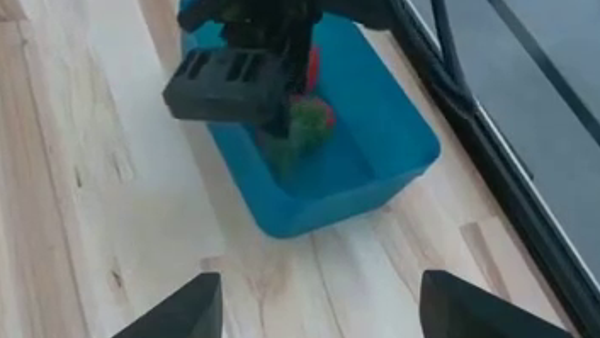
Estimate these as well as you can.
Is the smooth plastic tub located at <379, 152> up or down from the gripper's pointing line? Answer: down
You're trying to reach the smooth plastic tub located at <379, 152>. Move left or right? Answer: right
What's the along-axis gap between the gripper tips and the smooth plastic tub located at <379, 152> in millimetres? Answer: about 308 mm
